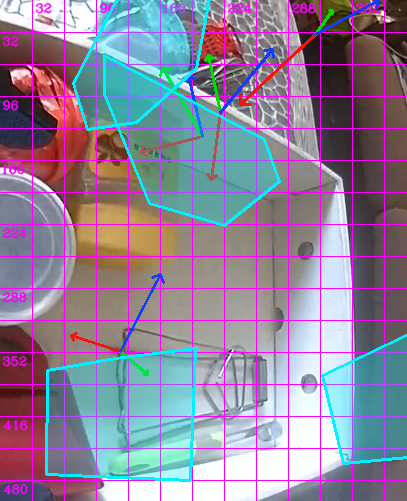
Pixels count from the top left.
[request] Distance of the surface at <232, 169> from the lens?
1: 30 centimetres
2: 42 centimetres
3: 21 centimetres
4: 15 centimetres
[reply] 2
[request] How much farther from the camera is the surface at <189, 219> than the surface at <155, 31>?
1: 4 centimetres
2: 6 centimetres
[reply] 2
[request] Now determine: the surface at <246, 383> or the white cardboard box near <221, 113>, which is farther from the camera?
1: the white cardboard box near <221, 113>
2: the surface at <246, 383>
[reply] 2
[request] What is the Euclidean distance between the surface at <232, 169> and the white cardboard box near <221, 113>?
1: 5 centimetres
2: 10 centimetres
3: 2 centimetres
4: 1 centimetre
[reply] 2
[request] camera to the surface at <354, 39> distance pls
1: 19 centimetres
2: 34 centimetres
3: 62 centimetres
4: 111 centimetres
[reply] 4
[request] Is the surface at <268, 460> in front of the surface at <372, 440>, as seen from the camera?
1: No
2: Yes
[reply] 2
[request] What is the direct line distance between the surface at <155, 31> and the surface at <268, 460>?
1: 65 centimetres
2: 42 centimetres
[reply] 2
